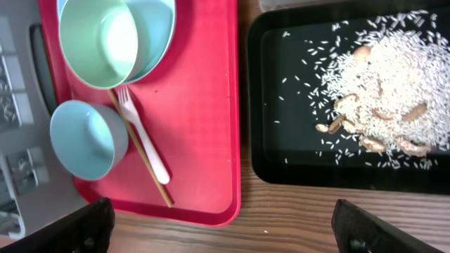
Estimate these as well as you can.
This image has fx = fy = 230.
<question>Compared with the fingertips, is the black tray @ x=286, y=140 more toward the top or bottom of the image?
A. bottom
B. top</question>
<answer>B.</answer>
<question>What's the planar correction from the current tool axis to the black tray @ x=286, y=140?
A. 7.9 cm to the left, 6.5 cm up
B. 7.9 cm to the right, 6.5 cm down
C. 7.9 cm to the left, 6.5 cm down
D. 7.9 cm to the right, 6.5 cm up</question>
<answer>B.</answer>
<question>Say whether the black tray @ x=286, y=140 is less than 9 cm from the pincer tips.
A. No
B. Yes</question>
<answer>A.</answer>
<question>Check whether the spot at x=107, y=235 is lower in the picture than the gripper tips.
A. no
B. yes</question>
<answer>B.</answer>
